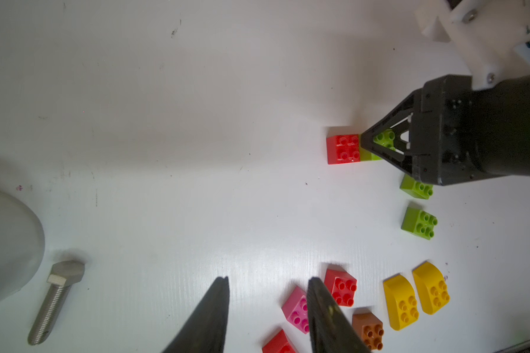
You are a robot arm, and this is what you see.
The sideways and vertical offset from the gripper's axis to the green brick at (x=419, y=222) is 21 centimetres to the right and 9 centimetres down.
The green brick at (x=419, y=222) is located 27 centimetres from the end effector's fingertips.
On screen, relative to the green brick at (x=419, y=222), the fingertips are lower.
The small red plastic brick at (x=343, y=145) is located 18 centimetres from the end effector's fingertips.
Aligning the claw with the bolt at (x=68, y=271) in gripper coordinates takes 17 centimetres to the left and 6 centimetres down.
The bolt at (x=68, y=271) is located 19 centimetres from the end effector's fingertips.
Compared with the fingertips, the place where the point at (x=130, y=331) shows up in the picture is lower.
